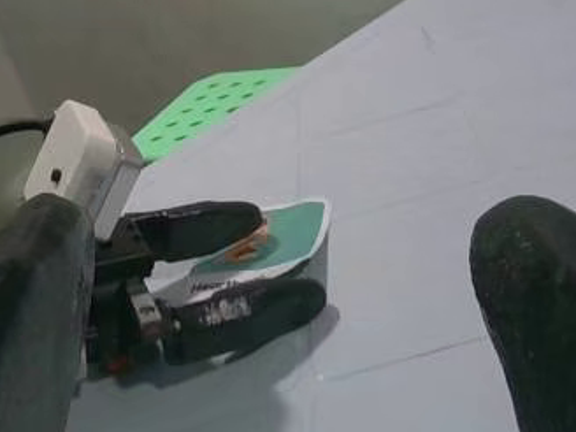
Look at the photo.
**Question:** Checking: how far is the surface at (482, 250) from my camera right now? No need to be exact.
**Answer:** 4 inches

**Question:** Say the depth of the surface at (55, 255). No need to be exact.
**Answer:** 3 inches

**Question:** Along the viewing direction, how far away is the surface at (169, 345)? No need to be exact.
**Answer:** 12 inches

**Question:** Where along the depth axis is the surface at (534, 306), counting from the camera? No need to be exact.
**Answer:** 3 inches

